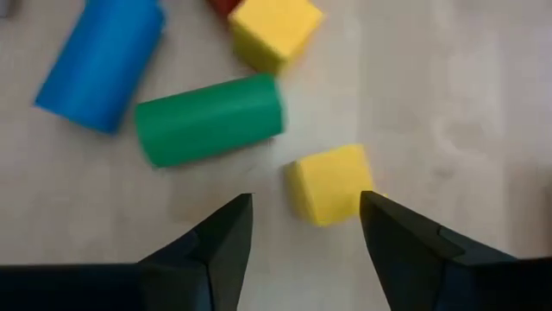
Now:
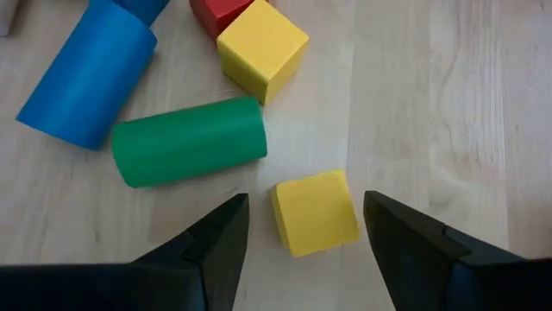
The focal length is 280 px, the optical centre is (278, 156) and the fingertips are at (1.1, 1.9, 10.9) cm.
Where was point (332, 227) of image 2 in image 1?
[351, 198]
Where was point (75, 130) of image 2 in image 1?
[92, 114]
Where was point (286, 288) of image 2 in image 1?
[304, 256]
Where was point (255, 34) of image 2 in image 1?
[269, 10]
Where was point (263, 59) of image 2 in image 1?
[279, 36]
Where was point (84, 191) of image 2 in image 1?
[104, 174]
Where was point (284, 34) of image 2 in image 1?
[298, 10]
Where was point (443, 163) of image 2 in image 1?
[448, 135]
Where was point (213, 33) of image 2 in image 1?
[223, 9]
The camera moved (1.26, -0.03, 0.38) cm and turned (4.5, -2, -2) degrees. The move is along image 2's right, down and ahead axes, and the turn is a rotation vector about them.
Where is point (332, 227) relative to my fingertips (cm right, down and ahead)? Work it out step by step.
Same point in image 1: (351, 198)
Lens distortion: small
With the camera's turn undone = (351, 198) rotated by (-4.5, 2, 2) degrees = (361, 224)
Parallax in x = 361 − 332 = 29 px
Pixels from centre = 361 − 278 = 83 px
Depth = (focal length × move right − pixels from centre × move ahead) / parallax = (280 × 1.26 − 83 × 0.38) / 29 = (352.8 − 31.54) / 29 = 321.26 / 29 = 11.1 cm
Right of the camera = (x − centre x) × depth / focal length = (332 − 278) × 11.1 / 280 = 2.1 cm
Down from the camera = (y − centre y) × depth / focal length = (227 − 156) × 11.1 / 280 = 2.8 cm
Offset = (right, down, depth) − fingertips = (2.1, 2.8, 11.1) − (1.1, 1.9, 10.9) = (1.0, 0.9, 0.2) cm
If I closed now, would that point be between the fingertips? yes
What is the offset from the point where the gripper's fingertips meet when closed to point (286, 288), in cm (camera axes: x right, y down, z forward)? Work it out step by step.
Same point in image 1: (304, 256)
Lens distortion: small
With the camera's turn undone = (304, 256) rotated by (-4.5, 2, 2) degrees = (311, 283)
Parallax in x = 311 − 286 = 25 px
Pixels from centre = 311 − 278 = 33 px
Depth = (focal length × move right − pixels from centre × move ahead) / parallax = (280 × 1.26 − 33 × 0.38) / 25 = (352.8 − 12.54) / 25 = 340.26 / 25 = 13.6 cm
Right of the camera = (x − centre x) × depth / focal length = (286 − 278) × 13.6 / 280 = 0.4 cm
Down from the camera = (y − centre y) × depth / focal length = (288 − 156) × 13.6 / 280 = 6.4 cm
Offset = (right, down, depth) − fingertips = (0.4, 6.4, 13.6) − (1.1, 1.9, 10.9) = (-0.7, 4.5, 2.7) cm
If I closed now, would that point be between the fingertips? no
